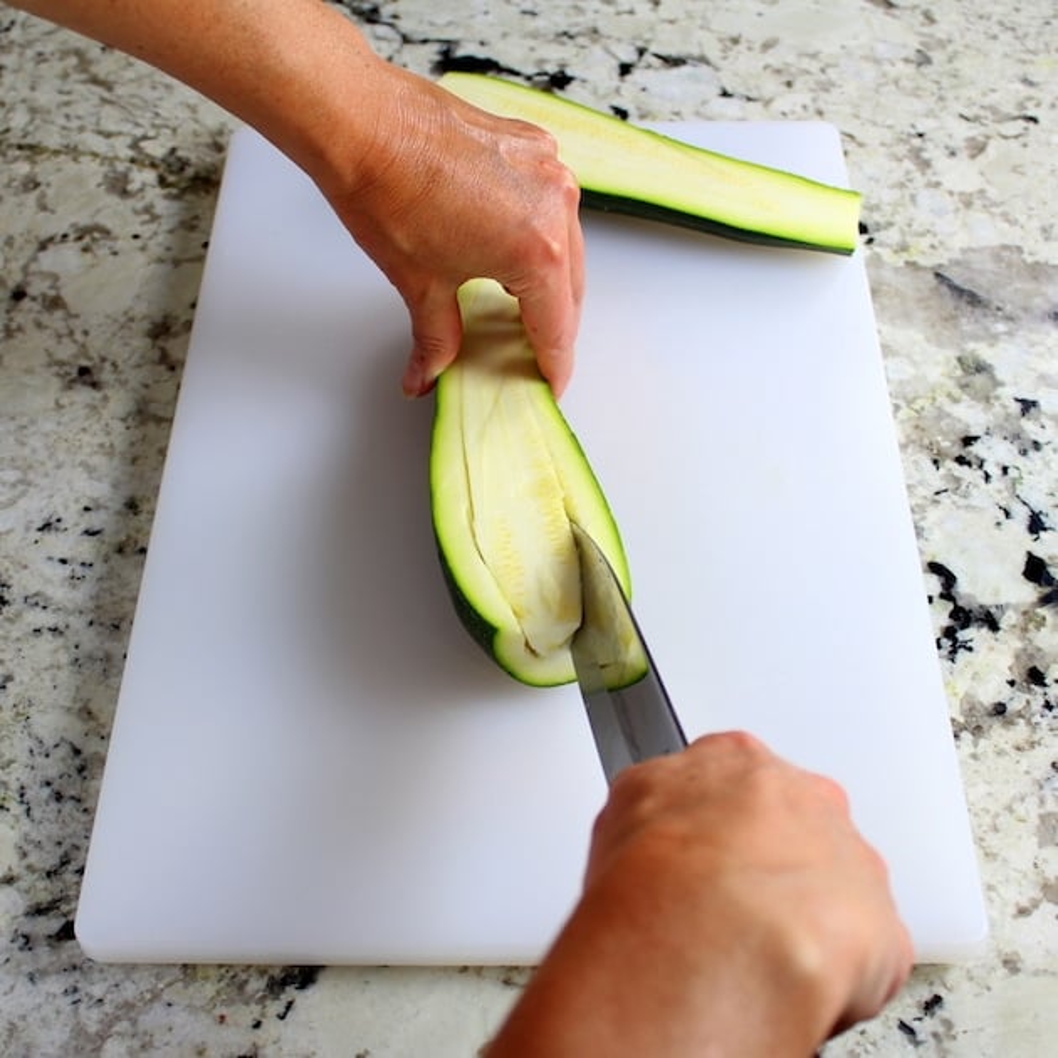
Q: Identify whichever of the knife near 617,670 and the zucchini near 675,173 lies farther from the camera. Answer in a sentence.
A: Between the knife near 617,670 and the zucchini near 675,173, the one lying at greater depth is the zucchini.
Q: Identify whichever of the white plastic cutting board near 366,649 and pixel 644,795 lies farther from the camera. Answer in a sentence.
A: Between the white plastic cutting board near 366,649 and pixel 644,795, the one lying at greater depth is the white plastic cutting board near 366,649.
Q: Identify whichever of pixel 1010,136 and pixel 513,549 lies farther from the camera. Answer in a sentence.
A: Between pixel 1010,136 and pixel 513,549, the one lying at greater depth is pixel 1010,136.
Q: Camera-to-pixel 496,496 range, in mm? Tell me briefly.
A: The range from the camera to pixel 496,496 is 771mm.
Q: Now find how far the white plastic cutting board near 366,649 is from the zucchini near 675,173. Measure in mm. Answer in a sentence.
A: The white plastic cutting board near 366,649 lies at a distance from the zucchini near 675,173 of about 254mm.
